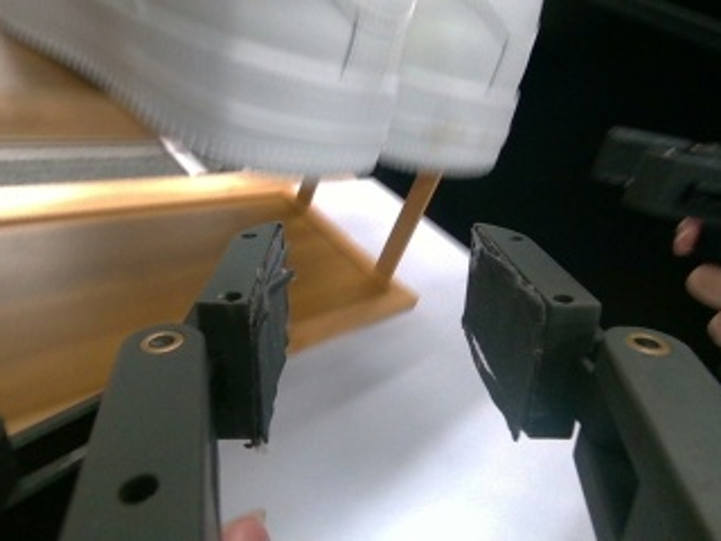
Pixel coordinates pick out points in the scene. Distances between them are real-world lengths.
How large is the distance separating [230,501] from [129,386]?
0.240 m

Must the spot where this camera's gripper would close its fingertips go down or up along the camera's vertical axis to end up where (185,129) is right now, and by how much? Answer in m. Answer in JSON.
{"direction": "up", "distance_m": 0.051}

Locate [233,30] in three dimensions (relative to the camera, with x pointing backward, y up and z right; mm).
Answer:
(-151, 75, -40)

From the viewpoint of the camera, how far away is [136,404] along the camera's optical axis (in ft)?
0.199

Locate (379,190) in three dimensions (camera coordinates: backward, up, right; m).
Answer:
(-0.697, 0.113, 0.027)

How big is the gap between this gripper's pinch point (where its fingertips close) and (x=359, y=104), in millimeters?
92

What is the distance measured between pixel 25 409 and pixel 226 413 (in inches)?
9.96

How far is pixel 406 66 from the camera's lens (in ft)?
0.660

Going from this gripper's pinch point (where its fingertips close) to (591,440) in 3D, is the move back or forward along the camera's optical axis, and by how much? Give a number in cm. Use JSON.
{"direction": "back", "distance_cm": 3.5}

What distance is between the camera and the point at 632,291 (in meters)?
1.174

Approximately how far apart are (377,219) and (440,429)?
0.310 m

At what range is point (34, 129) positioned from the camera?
0.534 feet

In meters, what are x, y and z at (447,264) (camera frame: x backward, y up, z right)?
(-0.593, 0.007, 0.104)

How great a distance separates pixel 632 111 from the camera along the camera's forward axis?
1124mm

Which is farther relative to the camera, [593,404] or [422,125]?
[422,125]

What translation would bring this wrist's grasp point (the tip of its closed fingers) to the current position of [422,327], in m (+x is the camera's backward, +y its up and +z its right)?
(-0.358, -0.053, 0.052)

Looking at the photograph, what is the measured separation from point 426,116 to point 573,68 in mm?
1159

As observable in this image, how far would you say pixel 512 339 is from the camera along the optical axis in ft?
0.293

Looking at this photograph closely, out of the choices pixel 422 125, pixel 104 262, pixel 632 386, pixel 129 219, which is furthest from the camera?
pixel 129 219

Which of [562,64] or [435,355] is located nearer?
[435,355]

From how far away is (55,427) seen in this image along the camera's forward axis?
0.222ft

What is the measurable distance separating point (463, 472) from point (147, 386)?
328 mm

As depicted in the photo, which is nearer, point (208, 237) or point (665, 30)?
point (208, 237)

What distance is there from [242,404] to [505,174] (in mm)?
1342

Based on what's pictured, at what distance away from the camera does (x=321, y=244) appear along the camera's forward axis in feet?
1.695

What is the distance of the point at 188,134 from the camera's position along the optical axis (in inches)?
6.58

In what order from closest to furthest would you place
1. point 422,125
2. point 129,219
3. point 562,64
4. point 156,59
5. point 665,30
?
1. point 156,59
2. point 422,125
3. point 129,219
4. point 665,30
5. point 562,64
